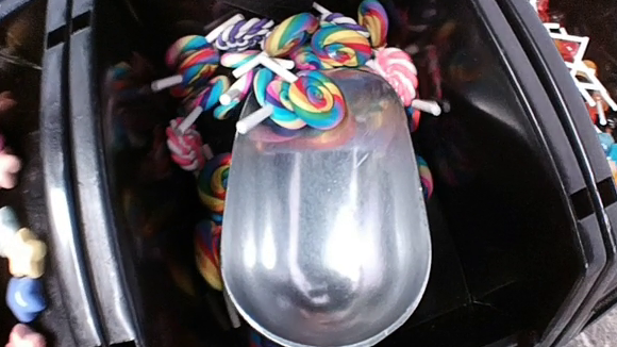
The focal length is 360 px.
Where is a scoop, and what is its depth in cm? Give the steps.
Pixel: (326, 245)
Opposite edges: (223, 278), (428, 236)
Size in the image = sqrt((428 - 223)^2 + (278 - 236)^2) = 209 px
True size ≈ 5.6 cm
Distance from the camera = focal length * true size / size in the image = 360 * 5.6 / 209 = 9.6 cm
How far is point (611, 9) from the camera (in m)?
0.13
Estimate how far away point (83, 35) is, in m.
0.08
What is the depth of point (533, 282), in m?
0.10
